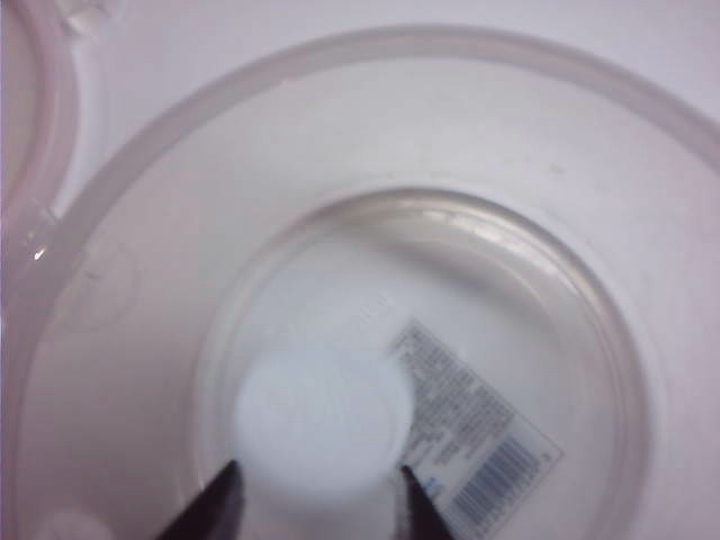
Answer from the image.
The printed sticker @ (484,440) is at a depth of 15 centimetres.
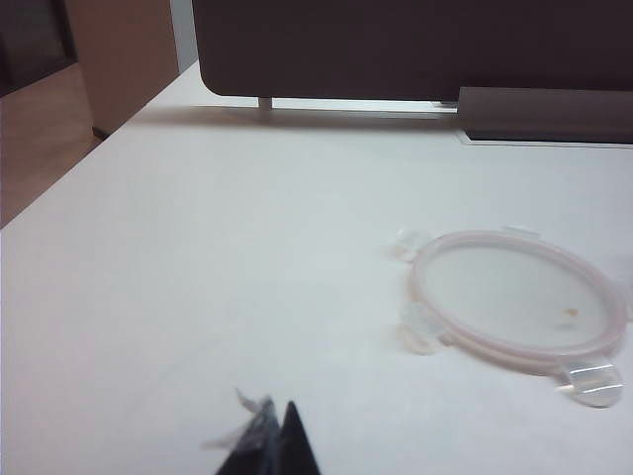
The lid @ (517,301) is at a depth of 35 centimetres.
